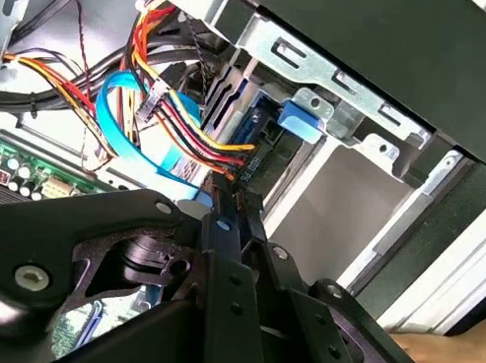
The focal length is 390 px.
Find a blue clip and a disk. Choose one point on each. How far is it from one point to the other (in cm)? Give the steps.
Blue clip: at (297, 116), depth: about 15.0 cm
Disk: at (255, 119), depth: about 16.1 cm
Difference across the image: about 1.5 cm
Depth difference = 16.1 - 15.0 = 1.1 cm
Straight-line distance = sqrt(difference across the image^2 + depth difference^2) = sqrt(1.5^2 + 1.1^2) = 1.9 cm
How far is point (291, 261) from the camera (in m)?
0.13
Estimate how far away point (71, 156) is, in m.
0.31
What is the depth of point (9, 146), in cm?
29.3
